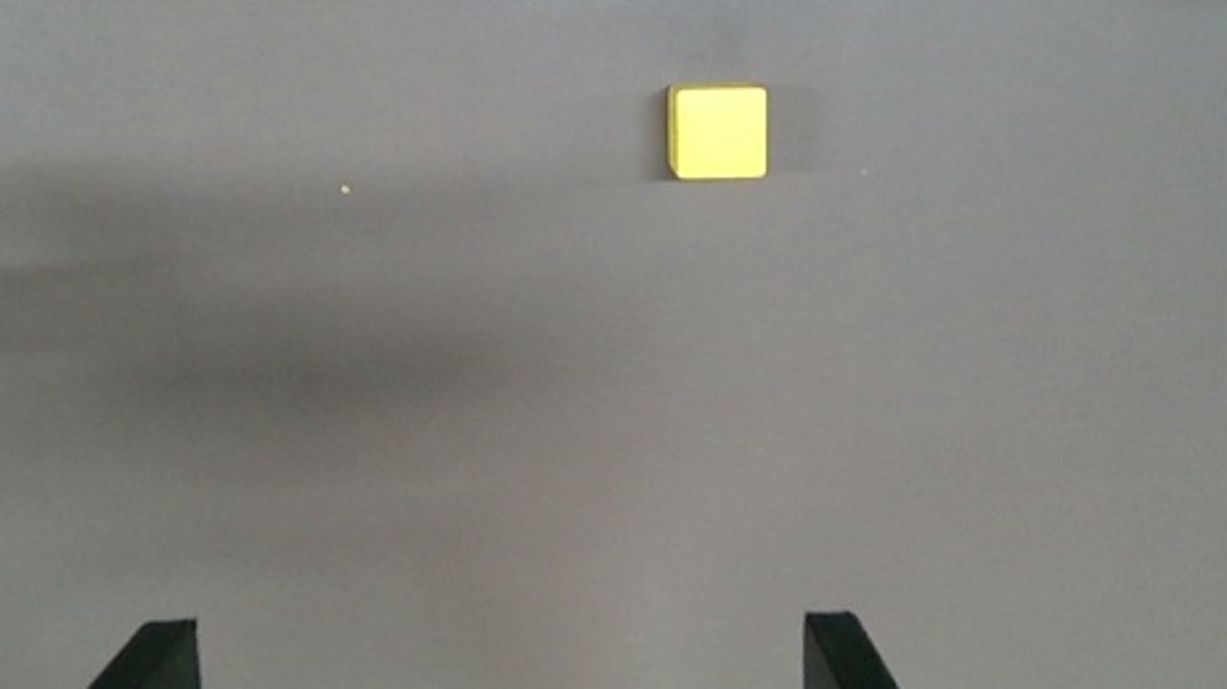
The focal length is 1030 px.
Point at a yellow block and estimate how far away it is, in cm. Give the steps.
Position in the image: (714, 123)
Edge pixels: (669, 132), (767, 132)
Span in the image = 767 - 669 = 98 px
Actual span ≈ 5.4 cm
Depth = focal length × actual span / span in the image = 1030 × 5.4 / 98 = 56.8 cm
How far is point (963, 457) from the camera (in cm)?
65.8
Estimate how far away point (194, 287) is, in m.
0.64
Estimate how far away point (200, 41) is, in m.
0.60
